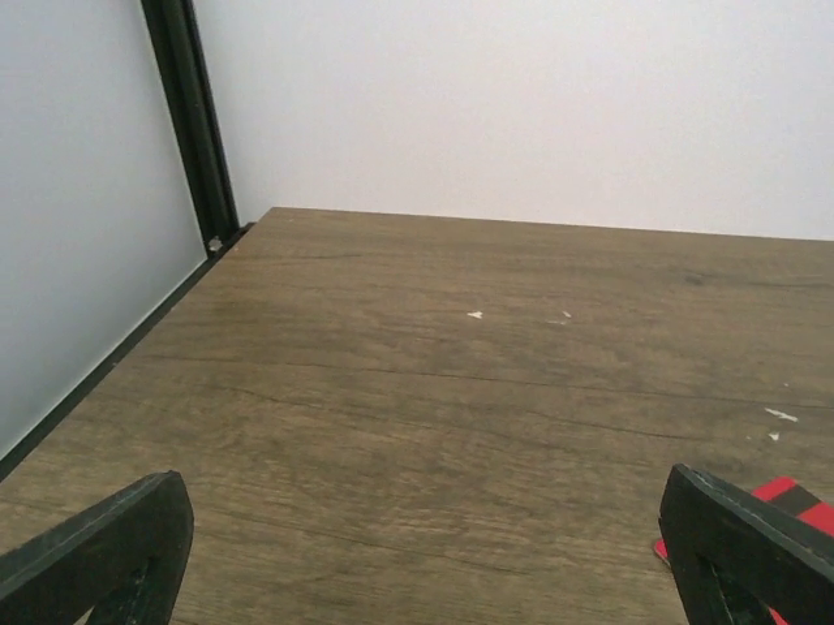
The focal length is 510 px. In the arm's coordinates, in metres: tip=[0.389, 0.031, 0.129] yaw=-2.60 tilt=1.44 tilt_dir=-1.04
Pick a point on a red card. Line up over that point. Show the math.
Red card: at (783, 491)
Going straight down, the gripper lands: below the picture
Offset right in the picture ≈ 0.168 m
Offset up in the picture ≈ 0.091 m
Picture right, in the arm's axes = (cos(yaw), sin(yaw)) = (cos(-2.60), sin(-2.60)) = (-0.857, -0.516)
Picture up, in the arm's axes = (-sin(yaw), cos(yaw)) = (0.516, -0.857)
Move = offset right × picture right + offset up × picture up = 0.168 × (-0.857, -0.516) + 0.091 × (0.516, -0.857) = (-0.097, -0.165) m
New position = tip + move = (0.389, 0.031) + (-0.097, -0.165) = (0.292, -0.134) m
Length of the move = √((-0.097)² + (-0.165)²) = 0.191 m
Lined up already (within 0.02 m)? 0.191 ≥ 0.02, so no
